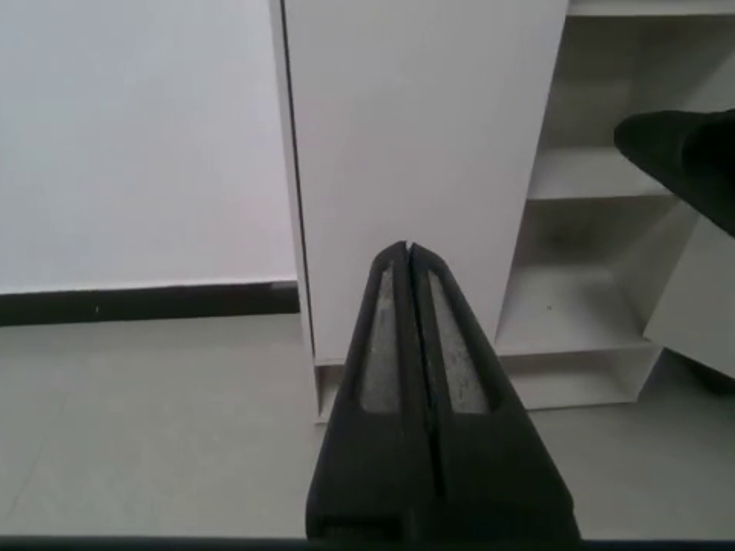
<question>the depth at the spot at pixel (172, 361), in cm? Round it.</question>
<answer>71cm</answer>
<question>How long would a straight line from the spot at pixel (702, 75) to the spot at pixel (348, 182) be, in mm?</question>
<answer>381mm</answer>
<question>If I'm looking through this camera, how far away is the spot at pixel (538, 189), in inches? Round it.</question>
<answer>21in</answer>
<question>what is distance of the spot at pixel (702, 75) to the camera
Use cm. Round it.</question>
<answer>50cm</answer>
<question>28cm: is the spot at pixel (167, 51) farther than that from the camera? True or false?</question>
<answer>true</answer>
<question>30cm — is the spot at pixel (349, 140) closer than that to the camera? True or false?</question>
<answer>false</answer>
